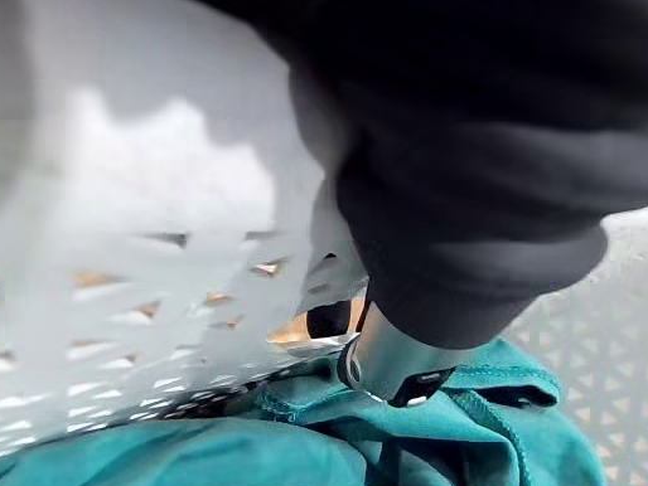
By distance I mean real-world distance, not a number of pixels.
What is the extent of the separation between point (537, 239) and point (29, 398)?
101 mm

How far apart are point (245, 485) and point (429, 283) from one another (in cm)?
8.8

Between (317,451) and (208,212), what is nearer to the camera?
(208,212)

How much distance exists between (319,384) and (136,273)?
90 millimetres

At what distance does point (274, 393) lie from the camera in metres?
0.139

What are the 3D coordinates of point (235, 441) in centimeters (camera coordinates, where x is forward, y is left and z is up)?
(11.7, 2.8, -6.2)

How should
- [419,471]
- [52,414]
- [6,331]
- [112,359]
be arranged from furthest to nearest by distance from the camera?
[419,471] → [52,414] → [112,359] → [6,331]

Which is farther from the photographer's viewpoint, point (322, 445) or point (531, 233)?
point (322, 445)

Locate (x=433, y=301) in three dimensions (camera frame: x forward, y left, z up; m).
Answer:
(0.073, -0.022, -0.012)

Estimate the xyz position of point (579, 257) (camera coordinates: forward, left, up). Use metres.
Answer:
(0.066, -0.047, -0.003)

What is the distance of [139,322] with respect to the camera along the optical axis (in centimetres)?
7.6

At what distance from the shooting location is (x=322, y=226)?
0.075 m

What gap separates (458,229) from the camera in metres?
0.063

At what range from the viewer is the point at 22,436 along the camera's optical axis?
105 millimetres

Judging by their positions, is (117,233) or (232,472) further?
(232,472)

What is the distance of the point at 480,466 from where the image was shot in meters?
0.133

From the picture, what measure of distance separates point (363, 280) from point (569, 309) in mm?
169

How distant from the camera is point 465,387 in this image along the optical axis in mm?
139

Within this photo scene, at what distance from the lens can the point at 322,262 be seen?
0.083 meters

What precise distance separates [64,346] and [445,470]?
5.16 inches

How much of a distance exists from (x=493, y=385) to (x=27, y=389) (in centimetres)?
13.7

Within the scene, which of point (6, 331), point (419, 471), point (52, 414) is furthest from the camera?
point (419, 471)

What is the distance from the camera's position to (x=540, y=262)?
0.209 ft
